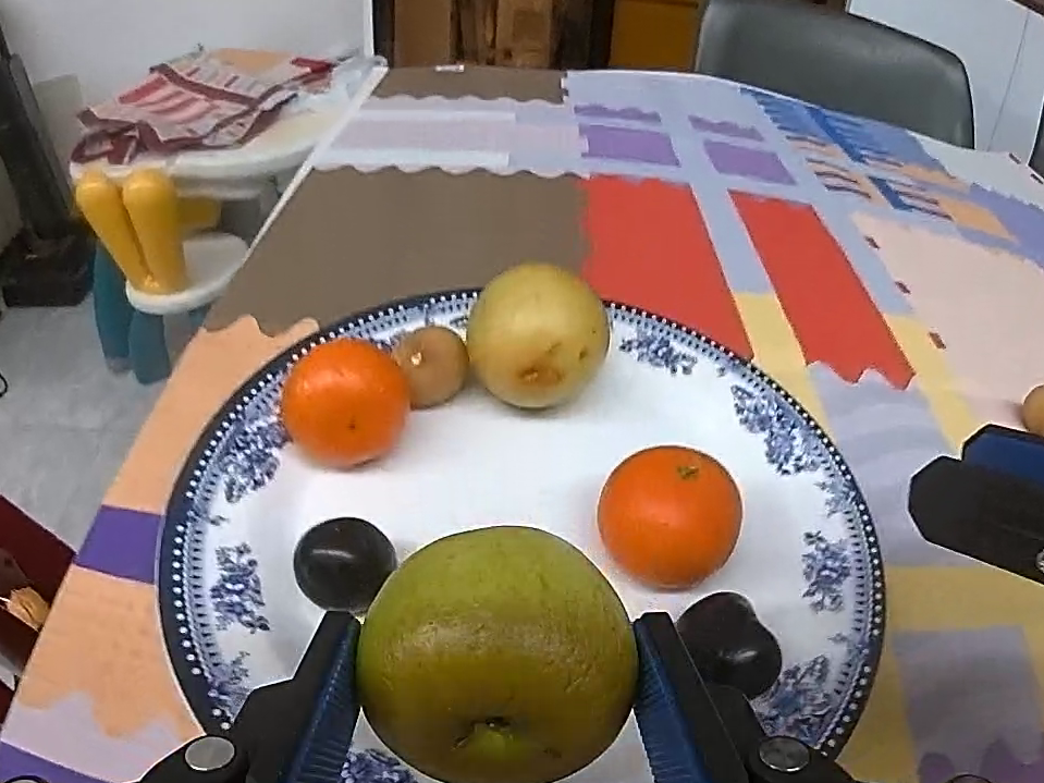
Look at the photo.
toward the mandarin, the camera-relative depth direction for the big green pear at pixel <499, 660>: farther
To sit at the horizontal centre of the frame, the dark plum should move right.
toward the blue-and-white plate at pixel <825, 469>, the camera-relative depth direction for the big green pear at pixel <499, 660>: farther
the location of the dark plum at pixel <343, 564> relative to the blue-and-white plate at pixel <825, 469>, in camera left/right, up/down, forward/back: 15 centimetres left, 2 centimetres down and 4 centimetres back
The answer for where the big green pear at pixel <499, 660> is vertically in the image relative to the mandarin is down.
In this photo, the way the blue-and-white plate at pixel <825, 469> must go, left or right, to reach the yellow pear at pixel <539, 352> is left.
